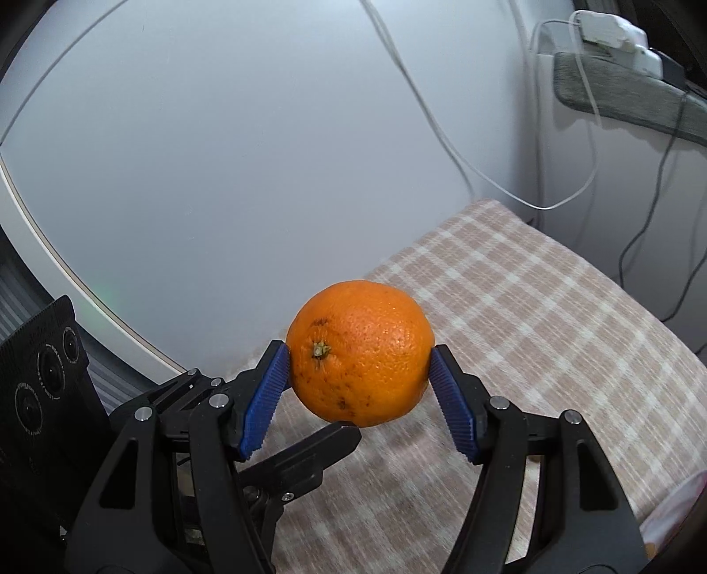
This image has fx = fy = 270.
**Estimate the real-world distance between the beige-and-white checked cloth at (553, 309) and the point at (170, 419). [cm] Just the number.**
27.5

**How far apart, point to point, are the point at (383, 152) and the point at (376, 70)? [cm] Just the number.**
8.6

**the point at (409, 293) or the beige-and-white checked cloth at (553, 309) nearer to camera**
beige-and-white checked cloth at (553, 309)

**Tell me the distance from the camera to the point at (485, 448). [cm] Just the number.**
5.8

